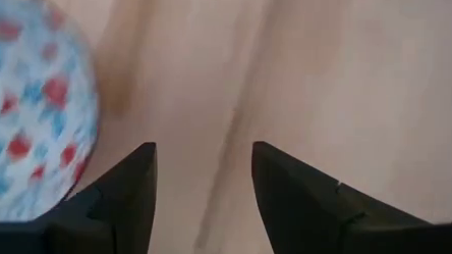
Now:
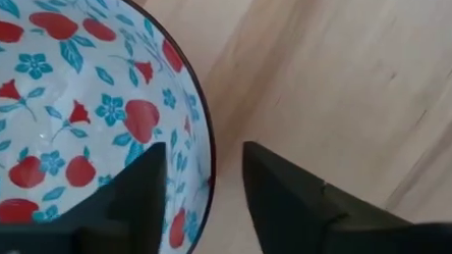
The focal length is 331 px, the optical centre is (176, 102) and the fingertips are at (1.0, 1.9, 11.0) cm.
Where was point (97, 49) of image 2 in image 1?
[16, 47]
